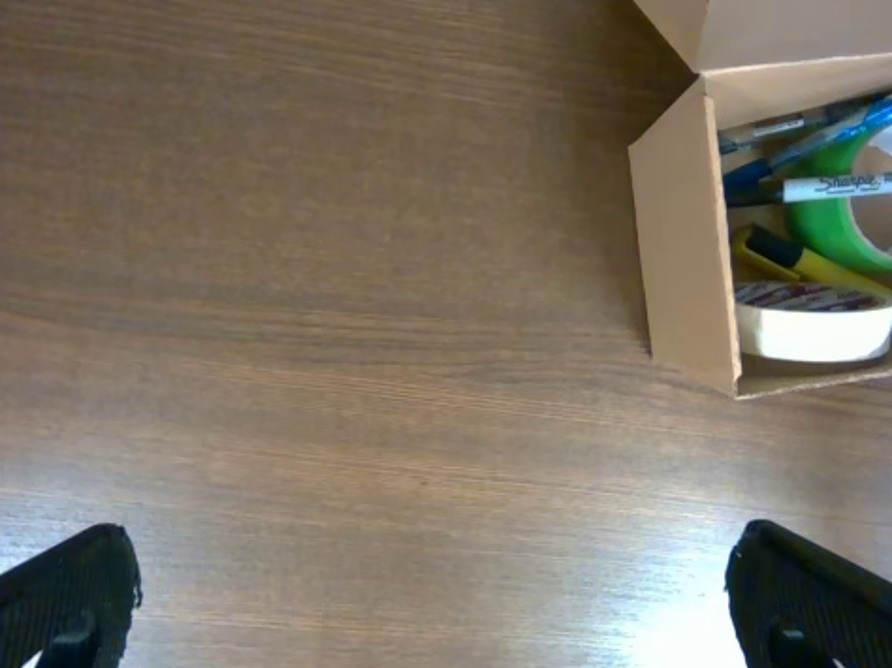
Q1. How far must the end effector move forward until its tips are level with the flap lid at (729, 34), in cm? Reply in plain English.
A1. The flap lid at (729, 34) lies ahead of the gripper tips, along the gripper axis, by 24 centimeters.

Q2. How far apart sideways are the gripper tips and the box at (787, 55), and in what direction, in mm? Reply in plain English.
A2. Laterally, the box at (787, 55) lies away from the gripper tips by 158 millimeters to the right.

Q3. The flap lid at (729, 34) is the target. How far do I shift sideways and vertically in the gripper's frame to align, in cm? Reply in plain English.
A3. Aligning the claw with the flap lid at (729, 34) in gripper coordinates takes 13 centimeters to the right and 8 centimeters up.

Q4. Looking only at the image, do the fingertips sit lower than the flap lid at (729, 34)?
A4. Yes.

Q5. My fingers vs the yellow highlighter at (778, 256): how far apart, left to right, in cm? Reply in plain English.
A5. To line the gripper up with the yellow highlighter at (778, 256), it needs to move 20 centimeters to the right.

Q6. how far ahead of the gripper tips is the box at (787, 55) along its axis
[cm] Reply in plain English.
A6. Moving straight along its axis, the tool tip reaches the level of the box at (787, 55) after 24 centimeters.

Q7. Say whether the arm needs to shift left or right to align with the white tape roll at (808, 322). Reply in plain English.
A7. The side of the gripper that the white tape roll at (808, 322) is on is the right.

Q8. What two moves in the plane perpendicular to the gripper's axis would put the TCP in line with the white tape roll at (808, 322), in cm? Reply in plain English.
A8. In the gripper frame, pointing the fingers straight at the white tape roll at (808, 322) calls for a shift of 18 centimeters to the right and 5 centimeters down.

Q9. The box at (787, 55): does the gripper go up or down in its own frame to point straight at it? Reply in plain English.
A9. To aim directly at the box at (787, 55), the end effector must shift, in its own frame, up.

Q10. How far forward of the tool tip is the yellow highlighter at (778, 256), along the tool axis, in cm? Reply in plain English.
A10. The gripper's remaining advance to be level with the yellow highlighter at (778, 256) is 28 centimeters.

